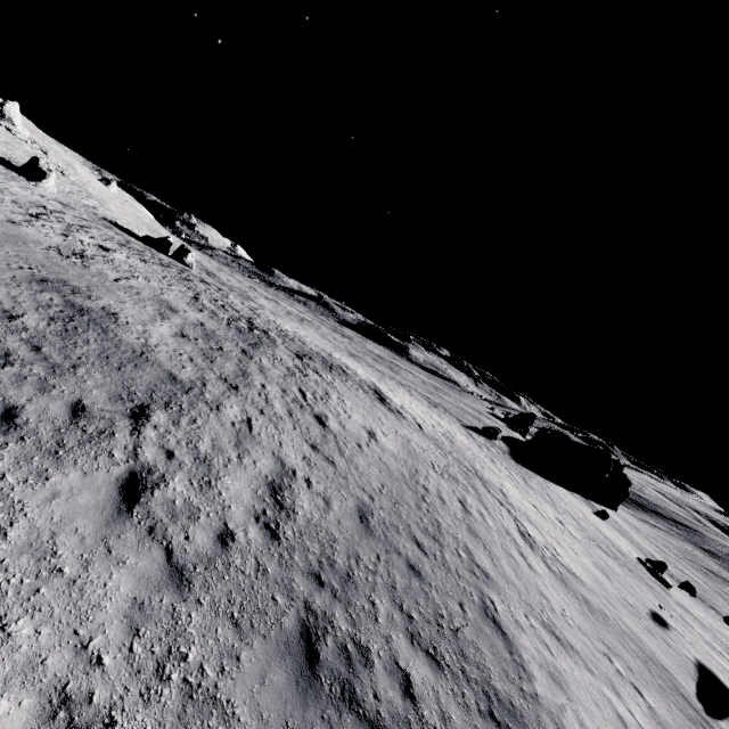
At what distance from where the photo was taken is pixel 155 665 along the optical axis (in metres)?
4.79

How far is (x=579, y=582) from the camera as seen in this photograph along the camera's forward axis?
16766 millimetres

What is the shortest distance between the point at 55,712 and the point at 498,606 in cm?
988

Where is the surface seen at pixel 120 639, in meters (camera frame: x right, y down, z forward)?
(-3.22, 3.62, 4.80)

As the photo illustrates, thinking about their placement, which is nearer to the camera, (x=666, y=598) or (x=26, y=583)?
(x=26, y=583)

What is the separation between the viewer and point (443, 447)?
23.2 meters

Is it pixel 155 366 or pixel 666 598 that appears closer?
pixel 155 366

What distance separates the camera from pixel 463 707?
673cm

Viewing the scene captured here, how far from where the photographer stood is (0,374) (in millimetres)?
7250

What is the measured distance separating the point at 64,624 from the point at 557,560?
63.3ft

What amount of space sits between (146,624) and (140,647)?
0.29 m

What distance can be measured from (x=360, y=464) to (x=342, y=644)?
6.57 meters

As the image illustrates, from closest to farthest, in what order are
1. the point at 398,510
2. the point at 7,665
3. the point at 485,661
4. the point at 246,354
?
the point at 7,665 → the point at 485,661 → the point at 398,510 → the point at 246,354

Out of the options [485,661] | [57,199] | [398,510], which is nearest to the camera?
[485,661]

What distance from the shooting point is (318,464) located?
1126 centimetres

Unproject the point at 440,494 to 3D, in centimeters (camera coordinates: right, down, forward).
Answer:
(310, 534, 1494)

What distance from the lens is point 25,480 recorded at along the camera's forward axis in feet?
18.8

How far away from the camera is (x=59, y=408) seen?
734cm

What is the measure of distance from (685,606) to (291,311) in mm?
66831

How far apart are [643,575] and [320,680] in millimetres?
33971

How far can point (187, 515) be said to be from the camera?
6957mm

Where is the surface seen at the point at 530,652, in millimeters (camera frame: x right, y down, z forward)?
(4195, 7280, 9227)

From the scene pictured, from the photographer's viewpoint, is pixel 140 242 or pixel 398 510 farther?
pixel 140 242
